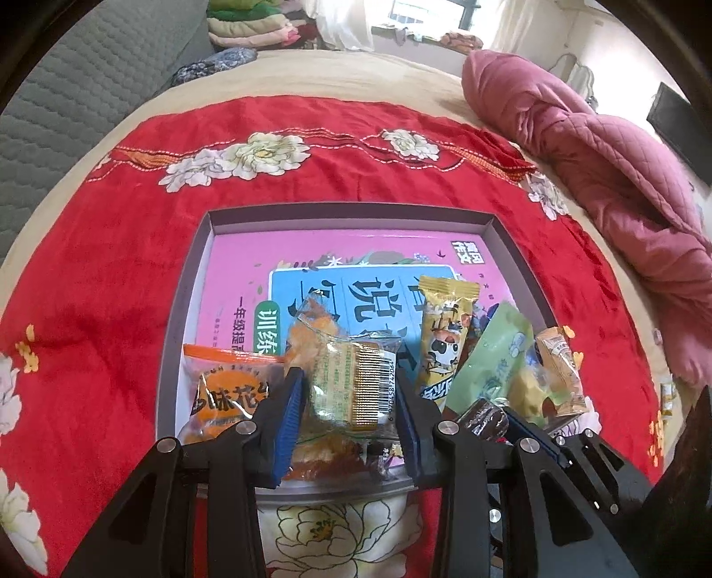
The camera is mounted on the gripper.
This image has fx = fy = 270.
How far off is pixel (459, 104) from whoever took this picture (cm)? 65.8
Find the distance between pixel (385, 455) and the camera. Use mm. 128
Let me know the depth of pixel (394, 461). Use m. 0.150
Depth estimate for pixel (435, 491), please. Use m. 0.142
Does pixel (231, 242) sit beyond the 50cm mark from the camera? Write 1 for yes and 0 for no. 0
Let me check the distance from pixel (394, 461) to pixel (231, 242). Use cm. 22.3
